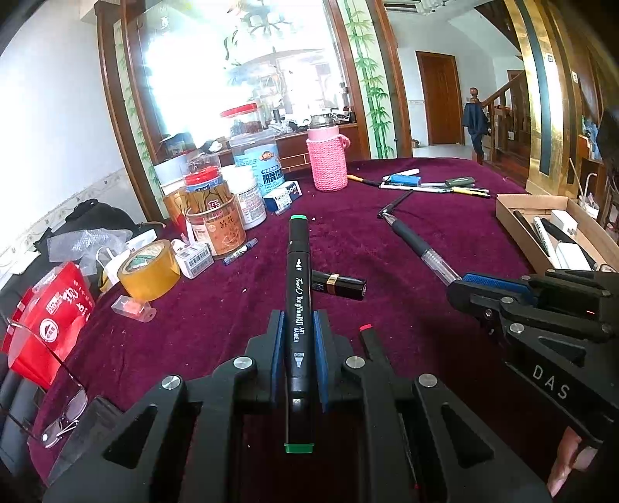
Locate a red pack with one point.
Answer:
[47, 313]

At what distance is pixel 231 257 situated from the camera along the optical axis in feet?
1.152

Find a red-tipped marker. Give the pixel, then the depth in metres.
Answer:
[368,341], 0.181 metres

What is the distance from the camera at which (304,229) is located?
0.156 m

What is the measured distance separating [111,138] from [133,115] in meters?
0.227

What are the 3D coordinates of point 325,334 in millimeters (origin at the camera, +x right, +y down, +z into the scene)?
(12, 34, 97)

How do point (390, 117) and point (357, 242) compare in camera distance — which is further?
point (390, 117)

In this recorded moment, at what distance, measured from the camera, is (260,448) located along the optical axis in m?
0.129

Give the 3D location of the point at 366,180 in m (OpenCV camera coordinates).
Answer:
(0.162, -0.170, 0.522)

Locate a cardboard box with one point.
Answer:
(507, 217)

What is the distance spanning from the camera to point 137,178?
132.8 centimetres

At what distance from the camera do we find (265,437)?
0.447 feet

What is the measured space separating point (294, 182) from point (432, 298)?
37.0 cm

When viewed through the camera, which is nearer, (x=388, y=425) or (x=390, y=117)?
(x=388, y=425)

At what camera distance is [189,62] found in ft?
3.380

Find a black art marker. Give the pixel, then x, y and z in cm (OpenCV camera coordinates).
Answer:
(297, 286), at (0.0, 1.8, 12.8)

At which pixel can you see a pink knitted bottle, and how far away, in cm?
(328, 161), 47.7 cm

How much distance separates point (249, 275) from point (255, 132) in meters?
0.307

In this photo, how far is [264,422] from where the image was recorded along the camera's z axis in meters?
0.148

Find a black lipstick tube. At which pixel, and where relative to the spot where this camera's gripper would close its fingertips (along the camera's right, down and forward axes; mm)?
[341,284], offset (46, -3, 113)

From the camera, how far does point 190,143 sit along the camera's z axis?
1.202 meters

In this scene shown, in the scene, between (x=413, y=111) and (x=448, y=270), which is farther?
(x=413, y=111)

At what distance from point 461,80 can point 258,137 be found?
5391mm
